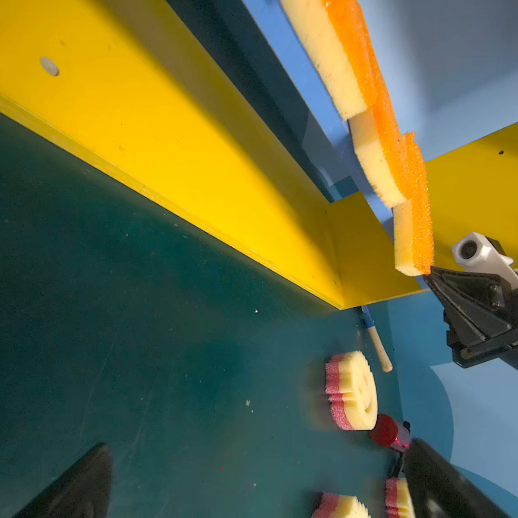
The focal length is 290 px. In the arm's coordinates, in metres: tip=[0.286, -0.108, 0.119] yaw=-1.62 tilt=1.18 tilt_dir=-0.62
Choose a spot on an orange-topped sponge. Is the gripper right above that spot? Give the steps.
Orange-topped sponge: at (326, 22)
Where the gripper would land: (87, 448)
Error right in the image ≈ -0.012 m, ignoring height (the point only appears right of the landing spot because of the viewpoint)
Error up in the image ≈ 0.158 m
Image right, in the arm's axes = (cos(yaw), sin(yaw)) = (cos(-1.62), sin(-1.62)) = (-0.049, -0.999)
Image up, in the arm's axes = (-sin(yaw), cos(yaw)) = (0.999, -0.049)
Move = error right * image right + error up * image up = -0.012 * (-0.049, -0.999) + 0.158 * (0.999, -0.049) = (0.158, 0.004) m
New position = tip + move = (0.286, -0.108) + (0.158, 0.004) = (0.444, -0.104) m
Length of the move = sqrt(0.158^2 + 0.004^2) = 0.158 m
Lined up (within 0.02 m)? 0.158 >= 0.02, so no
